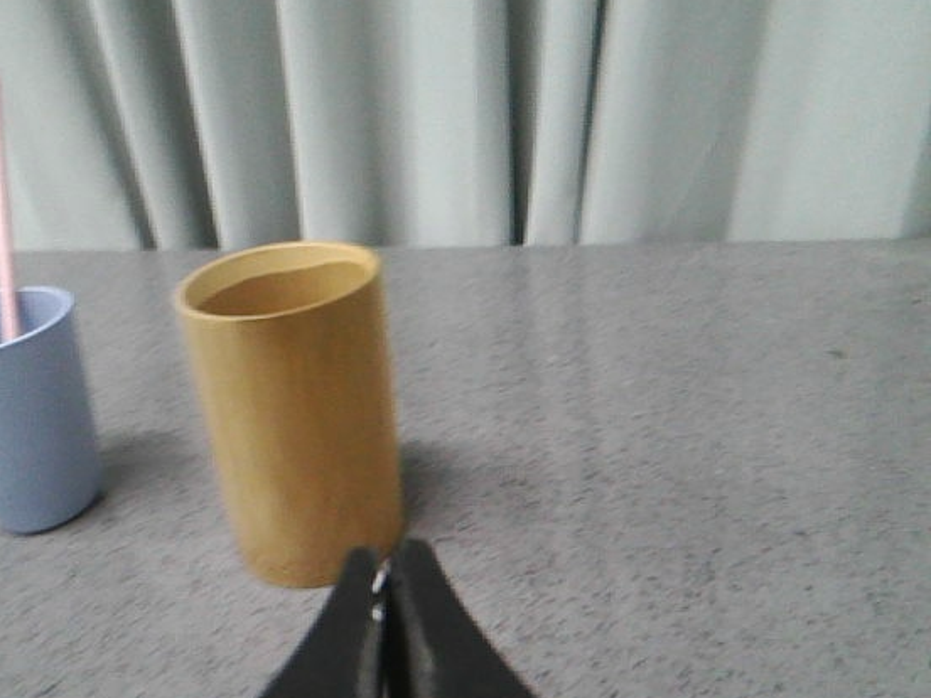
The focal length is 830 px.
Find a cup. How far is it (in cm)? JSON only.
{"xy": [280, 319], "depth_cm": 29.6}
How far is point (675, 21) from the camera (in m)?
0.598
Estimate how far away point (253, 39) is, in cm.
69.8
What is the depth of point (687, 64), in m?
0.616
